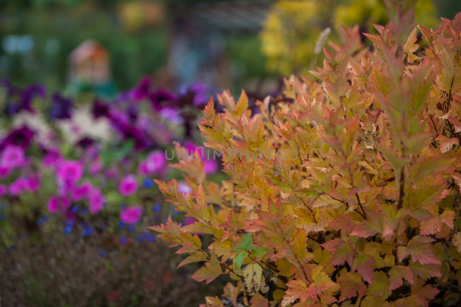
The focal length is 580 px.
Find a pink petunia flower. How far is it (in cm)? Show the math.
Location: (153, 163)
Opposite edges: (139, 172), (164, 154)
Size in the image = √((164 - 139)² + (172 - 154)²) = 31 px
True size ≈ 7.2 cm
Depth = focal length × true size / size in the image = 580 × 7.2 / 31 = 134.7 cm
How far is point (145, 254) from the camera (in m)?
1.073
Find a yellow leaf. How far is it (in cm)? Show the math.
Location: (411, 46)
Opposite edges: (411, 61), (413, 28)
Size in the image = √((413 - 411)² + (61 - 28)²) = 33 px
True size ≈ 4.3 cm
Depth = focal length × true size / size in the image = 580 × 4.3 / 33 = 75.6 cm
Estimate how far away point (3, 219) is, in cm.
136.4
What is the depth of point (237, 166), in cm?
69.9
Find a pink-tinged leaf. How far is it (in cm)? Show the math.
Location: (418, 250)
Opposite edges: (397, 248), (433, 252)
Size in the image = √((433 - 397)² + (252 - 248)²) = 36 px
True size ≈ 4.1 cm
Depth = focal length × true size / size in the image = 580 × 4.1 / 36 = 66.1 cm
